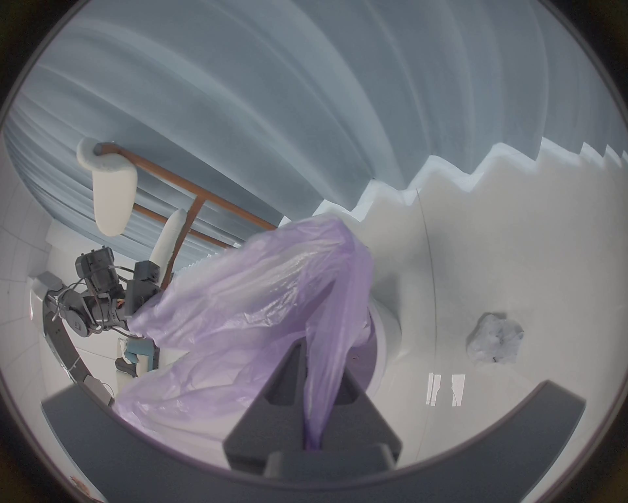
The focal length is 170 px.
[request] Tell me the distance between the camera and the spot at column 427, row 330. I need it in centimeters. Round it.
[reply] 30
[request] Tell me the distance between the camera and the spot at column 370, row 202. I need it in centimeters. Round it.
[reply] 50
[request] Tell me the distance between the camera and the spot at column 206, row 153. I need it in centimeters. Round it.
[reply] 35
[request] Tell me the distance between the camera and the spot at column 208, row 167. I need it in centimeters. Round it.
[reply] 45
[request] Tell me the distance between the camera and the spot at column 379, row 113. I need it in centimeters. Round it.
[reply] 24
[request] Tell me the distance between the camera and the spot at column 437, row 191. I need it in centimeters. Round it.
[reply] 37
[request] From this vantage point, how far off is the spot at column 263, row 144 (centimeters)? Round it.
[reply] 41
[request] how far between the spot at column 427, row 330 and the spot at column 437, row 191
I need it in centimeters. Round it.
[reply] 34
